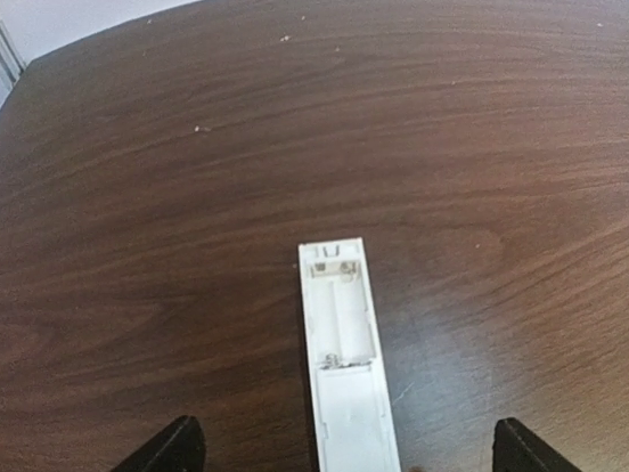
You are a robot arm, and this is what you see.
What's the range from the camera to pixel (605, 357)? A rough figure will do. 15cm
What's the range from the camera to the white remote control @ (348, 404)? A rough figure will do. 13cm
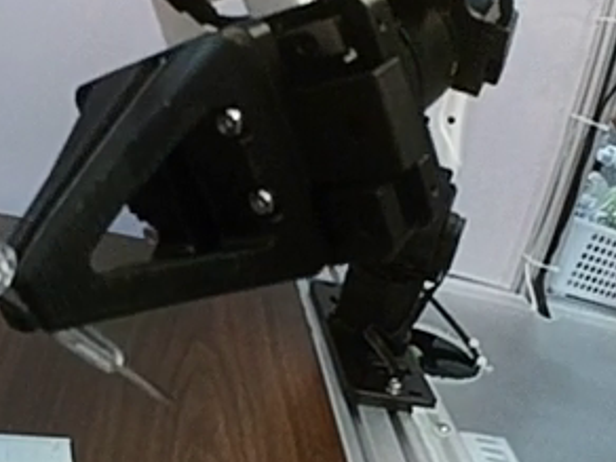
What's the range from the camera to pixel (441, 393)? A rough figure will do. 53cm
What's the range from the camera to pixel (433, 190)? A rough figure will do. 19cm
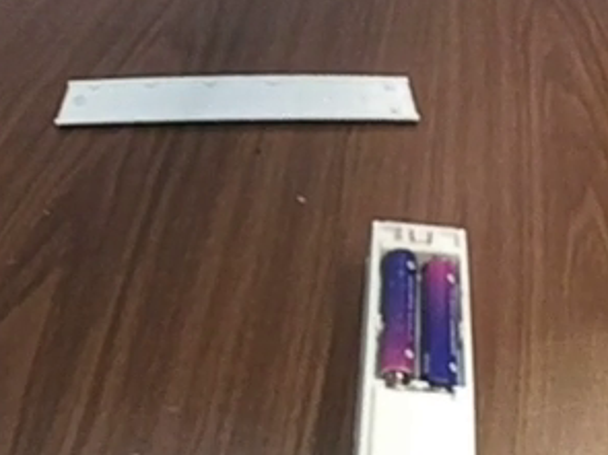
What's the range from the camera to the batteries @ (421, 322)? A rough figure will do. 19cm
What's the range from the camera to pixel (40, 301)? A rough figure will do. 22cm
